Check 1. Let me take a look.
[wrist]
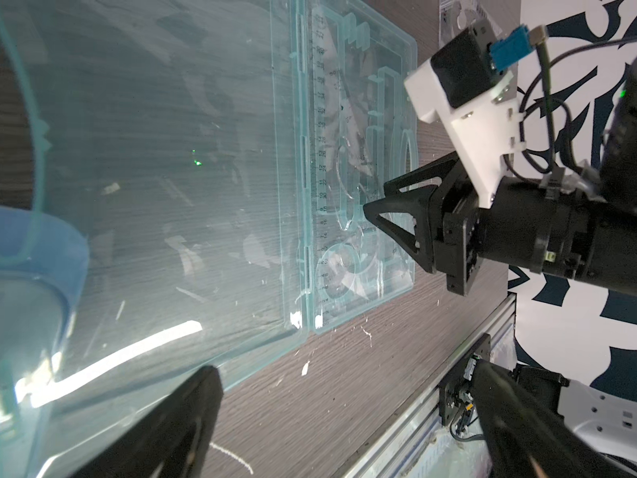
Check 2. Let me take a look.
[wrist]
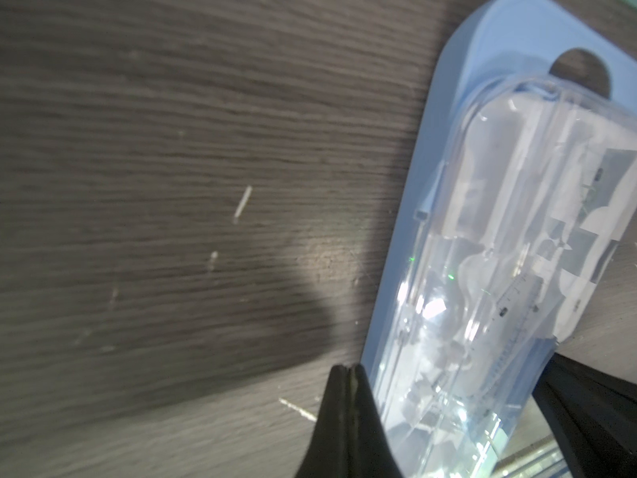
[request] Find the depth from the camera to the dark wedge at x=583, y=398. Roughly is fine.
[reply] approximately 12 cm
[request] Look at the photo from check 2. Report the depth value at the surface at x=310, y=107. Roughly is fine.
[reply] approximately 7 cm
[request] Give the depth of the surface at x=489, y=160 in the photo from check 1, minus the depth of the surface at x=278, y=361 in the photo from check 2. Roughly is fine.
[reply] 6 cm
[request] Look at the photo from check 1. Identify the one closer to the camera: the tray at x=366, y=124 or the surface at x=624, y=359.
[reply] the tray at x=366, y=124
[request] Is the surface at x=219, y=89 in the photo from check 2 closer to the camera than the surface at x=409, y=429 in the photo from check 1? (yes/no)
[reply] yes
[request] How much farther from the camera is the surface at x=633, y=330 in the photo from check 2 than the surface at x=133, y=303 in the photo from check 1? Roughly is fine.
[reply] 6 cm
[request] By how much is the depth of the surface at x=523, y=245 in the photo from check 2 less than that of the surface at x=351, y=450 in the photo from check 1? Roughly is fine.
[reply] 18 cm
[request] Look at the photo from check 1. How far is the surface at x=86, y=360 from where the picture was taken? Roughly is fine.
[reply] approximately 14 cm
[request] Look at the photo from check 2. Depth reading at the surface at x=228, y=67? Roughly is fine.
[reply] approximately 6 cm
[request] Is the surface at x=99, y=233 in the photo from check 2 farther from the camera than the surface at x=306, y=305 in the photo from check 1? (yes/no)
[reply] no
